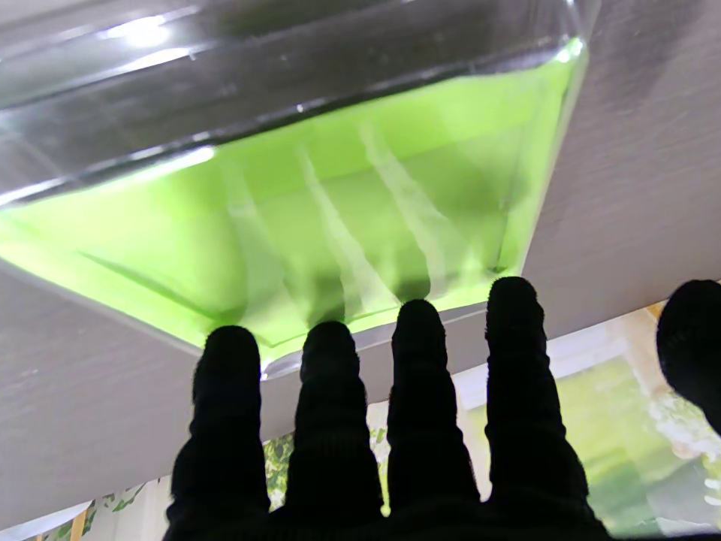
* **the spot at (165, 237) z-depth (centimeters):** 10.0
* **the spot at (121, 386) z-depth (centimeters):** 21.1
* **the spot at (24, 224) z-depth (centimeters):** 9.5
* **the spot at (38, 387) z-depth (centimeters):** 18.8
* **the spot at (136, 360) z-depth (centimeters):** 18.9
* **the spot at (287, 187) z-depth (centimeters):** 9.6
